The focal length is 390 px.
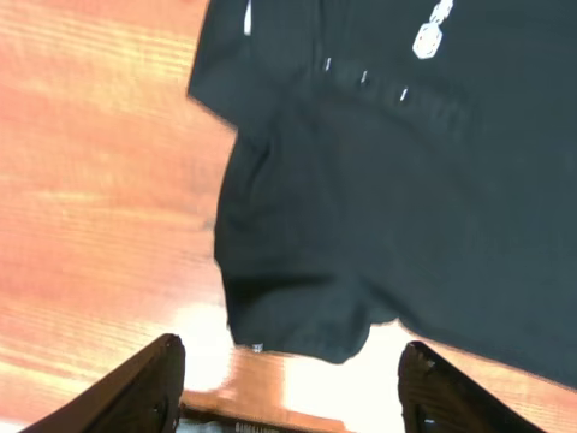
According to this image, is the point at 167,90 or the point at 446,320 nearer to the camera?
the point at 167,90

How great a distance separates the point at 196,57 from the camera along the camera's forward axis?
363 millimetres

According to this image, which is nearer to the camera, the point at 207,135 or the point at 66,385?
the point at 207,135

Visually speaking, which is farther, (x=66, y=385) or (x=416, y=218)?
(x=66, y=385)

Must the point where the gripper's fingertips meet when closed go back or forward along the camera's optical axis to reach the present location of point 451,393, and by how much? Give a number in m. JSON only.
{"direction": "back", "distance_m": 0.029}

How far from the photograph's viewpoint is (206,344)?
1.336 ft

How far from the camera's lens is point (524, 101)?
0.366 metres

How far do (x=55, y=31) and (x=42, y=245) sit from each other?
205mm

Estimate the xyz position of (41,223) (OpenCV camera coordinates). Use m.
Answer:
(-0.245, 0.007, 0.389)

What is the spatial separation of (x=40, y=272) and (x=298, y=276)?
0.262 m

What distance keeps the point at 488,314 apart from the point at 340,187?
205mm

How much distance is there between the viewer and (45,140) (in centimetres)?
37.6

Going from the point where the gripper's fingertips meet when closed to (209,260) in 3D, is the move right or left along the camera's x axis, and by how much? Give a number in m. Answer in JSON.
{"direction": "left", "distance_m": 0.079}

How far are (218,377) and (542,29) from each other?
467 millimetres

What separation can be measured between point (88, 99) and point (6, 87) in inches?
3.04

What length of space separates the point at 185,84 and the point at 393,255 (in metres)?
0.260

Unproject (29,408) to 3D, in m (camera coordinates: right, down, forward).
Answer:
(-0.279, 0.207, 0.420)

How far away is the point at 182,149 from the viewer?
1.234 feet

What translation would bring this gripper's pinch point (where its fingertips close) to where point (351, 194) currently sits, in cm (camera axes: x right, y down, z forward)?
(6.1, -5.6, 28.6)

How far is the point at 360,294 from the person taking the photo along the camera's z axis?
39.7 centimetres

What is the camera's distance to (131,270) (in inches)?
15.57

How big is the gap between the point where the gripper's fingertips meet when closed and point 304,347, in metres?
0.327

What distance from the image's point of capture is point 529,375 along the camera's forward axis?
16.12 inches

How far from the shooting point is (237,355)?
409 mm

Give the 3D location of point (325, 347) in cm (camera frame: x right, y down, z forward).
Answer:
(3.8, 13.6, 40.6)
